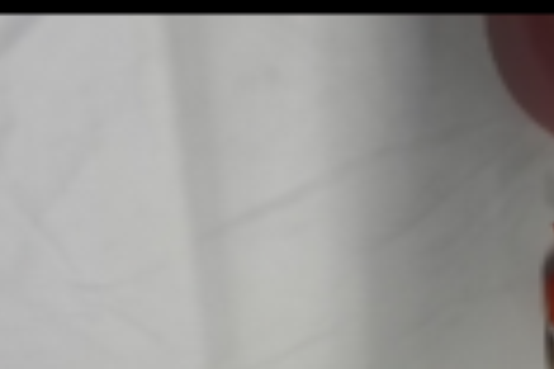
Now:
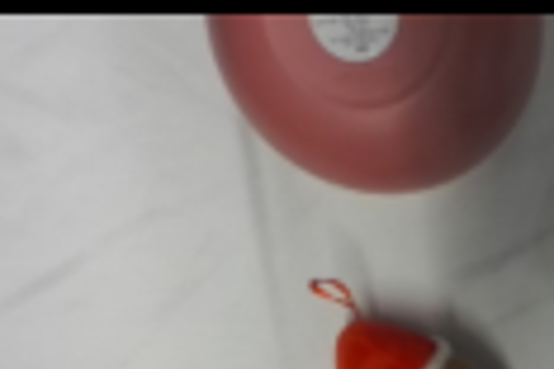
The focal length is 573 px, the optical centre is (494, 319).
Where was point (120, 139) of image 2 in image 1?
[374, 77]
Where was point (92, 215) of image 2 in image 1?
[333, 146]
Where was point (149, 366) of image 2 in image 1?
[357, 292]
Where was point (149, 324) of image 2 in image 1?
[365, 253]
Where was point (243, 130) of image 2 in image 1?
[488, 80]
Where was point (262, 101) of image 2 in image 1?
out of view
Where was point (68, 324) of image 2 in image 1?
[290, 247]
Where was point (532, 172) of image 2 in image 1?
out of view
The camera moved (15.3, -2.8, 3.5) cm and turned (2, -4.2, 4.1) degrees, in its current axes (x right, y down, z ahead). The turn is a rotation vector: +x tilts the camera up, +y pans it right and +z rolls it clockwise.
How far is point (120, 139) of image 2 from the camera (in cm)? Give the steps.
Match in image 1: (374, 77)
Lens distortion: small
Without the rotation = (374, 77) rotated by (-2, 4.2, -4.1) degrees = (403, 111)
Disparity in x = 403 − 120 = 283 px
Pixels from centre = 403 − 494 = -91 px
Depth = (focal length × move right − pixels from centre × move ahead) / disparity = (573 × 15.3 − (-91) × 3.5) / 283 = (8766.9 − (-318.5)) / 283 = 9085.4 / 283 = 32.1 cm
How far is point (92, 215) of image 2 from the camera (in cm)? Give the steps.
Match in image 1: (333, 146)
Lens distortion: small
Without the rotation = (333, 146) rotated by (-2, 4.2, -4.1) degrees = (368, 181)
Disparity in x = 368 − 92 = 276 px
Pixels from centre = 368 − 494 = -126 px
Depth = (focal length × move right − pixels from centre × move ahead) / disparity = (573 × 15.3 − (-126) × 3.5) / 276 = (8766.9 − (-441)) / 276 = 9207.9 / 276 = 33.4 cm
